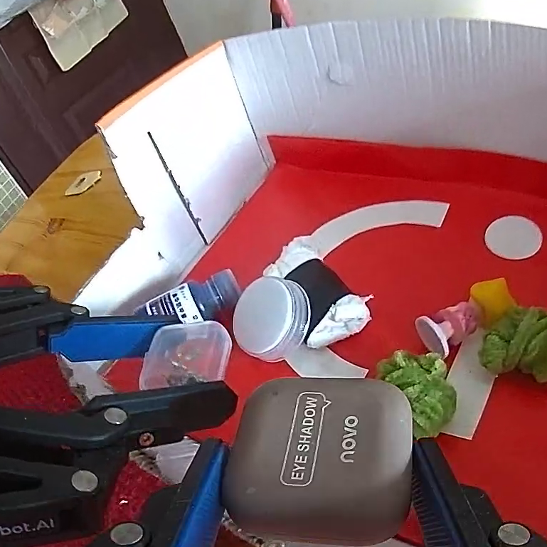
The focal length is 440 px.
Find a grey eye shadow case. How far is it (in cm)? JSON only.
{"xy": [318, 468], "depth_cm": 10.4}
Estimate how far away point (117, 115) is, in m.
0.196
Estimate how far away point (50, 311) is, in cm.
15.5
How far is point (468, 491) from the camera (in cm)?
9.0
